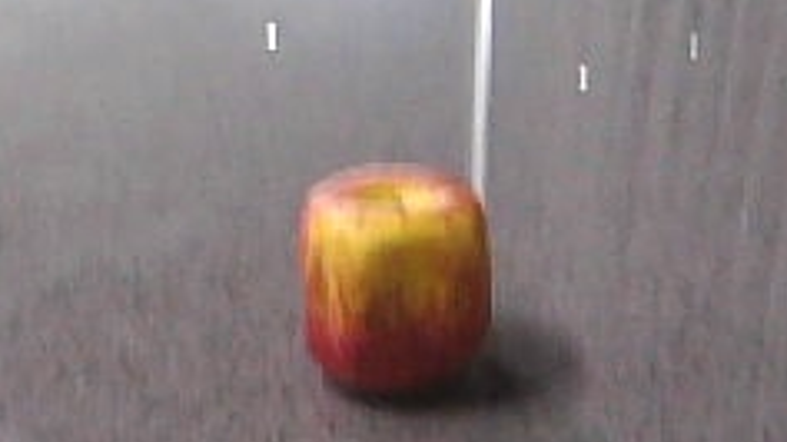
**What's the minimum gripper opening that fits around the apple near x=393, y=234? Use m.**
Approximately 0.06 m

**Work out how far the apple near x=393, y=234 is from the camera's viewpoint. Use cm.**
Approximately 52 cm

